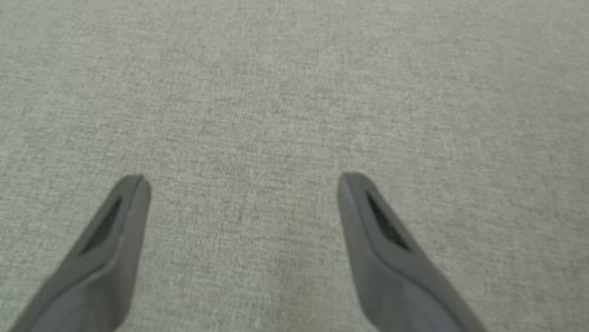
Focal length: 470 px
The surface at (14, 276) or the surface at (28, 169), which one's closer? The surface at (14, 276)
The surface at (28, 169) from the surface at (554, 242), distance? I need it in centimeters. 18.8 cm
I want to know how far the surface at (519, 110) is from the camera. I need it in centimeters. 21.4 cm
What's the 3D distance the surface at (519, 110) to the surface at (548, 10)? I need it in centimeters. 10.7 cm
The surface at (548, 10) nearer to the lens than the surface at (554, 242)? No
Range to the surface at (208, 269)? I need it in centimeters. 15.4 cm
